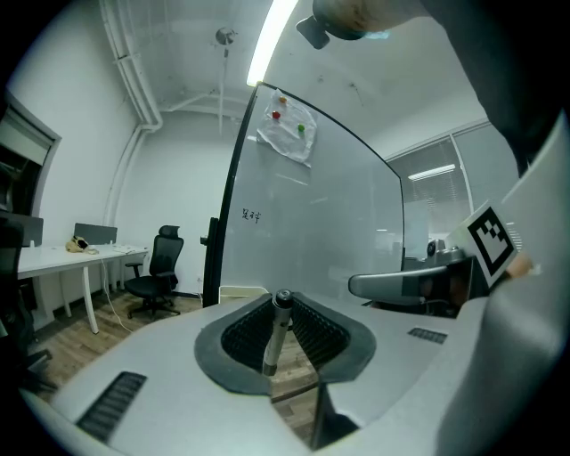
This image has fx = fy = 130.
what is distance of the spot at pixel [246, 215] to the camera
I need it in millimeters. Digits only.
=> 338
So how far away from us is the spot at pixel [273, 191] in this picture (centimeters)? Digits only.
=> 37.3
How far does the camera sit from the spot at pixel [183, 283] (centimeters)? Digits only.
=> 178.0
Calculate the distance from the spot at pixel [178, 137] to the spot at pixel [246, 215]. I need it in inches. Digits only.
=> 107.4
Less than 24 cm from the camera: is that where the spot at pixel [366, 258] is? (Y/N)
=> N
